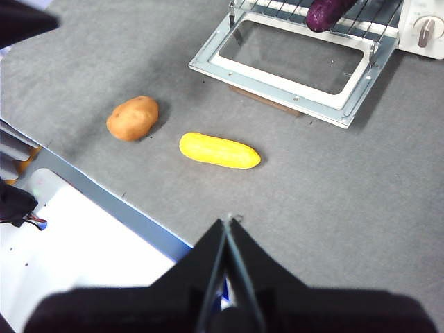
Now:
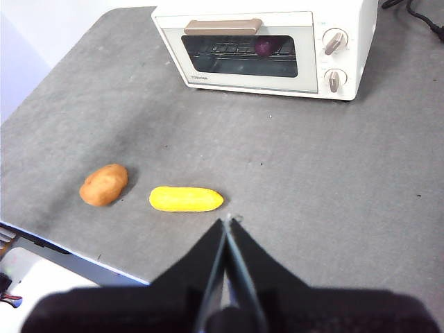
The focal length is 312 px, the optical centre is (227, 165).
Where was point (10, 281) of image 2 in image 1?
[36, 203]
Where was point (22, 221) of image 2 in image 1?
[49, 142]
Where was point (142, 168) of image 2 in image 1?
[175, 104]
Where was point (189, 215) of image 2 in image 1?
[220, 168]
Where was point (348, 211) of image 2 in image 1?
[405, 199]
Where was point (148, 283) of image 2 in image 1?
[170, 233]
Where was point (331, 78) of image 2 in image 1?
[425, 29]
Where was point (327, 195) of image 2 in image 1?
[383, 176]
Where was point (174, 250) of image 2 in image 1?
[200, 203]
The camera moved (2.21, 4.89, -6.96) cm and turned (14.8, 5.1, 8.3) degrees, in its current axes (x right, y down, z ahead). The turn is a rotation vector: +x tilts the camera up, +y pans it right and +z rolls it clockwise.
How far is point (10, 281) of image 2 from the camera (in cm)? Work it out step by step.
Same point in image 1: (36, 203)
Lens distortion: small
With the camera's turn undone = (36, 203) rotated by (-14.8, -5.1, -8.3) degrees = (-8, 329)
Shift in y = 329 - 281 = 48 px
Pixels from centre = 329 - 165 = 164 px
Depth = (focal length * move down - pixels from centre * move ahead) / shift = (312 * 4.89 - 164 * (-6.96)) / 48 = (1525.68 - (-1141.44)) / 48 = 2667.12 / 48 = 55.6 cm
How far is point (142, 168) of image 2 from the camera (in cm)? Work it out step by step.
Same point in image 1: (175, 104)
Lens distortion: small
With the camera's turn undone = (175, 104) rotated by (-14.8, -5.1, -8.3) degrees = (144, 195)
Shift in y = 195 - 168 = 27 px
Pixels from centre = 195 - 165 = 30 px
Depth = (focal length * move down - pixels from centre * move ahead) / shift = (312 * 4.89 - 30 * (-6.96)) / 27 = (1525.68 - (-208.8)) / 27 = 1734.48 / 27 = 64.2 cm
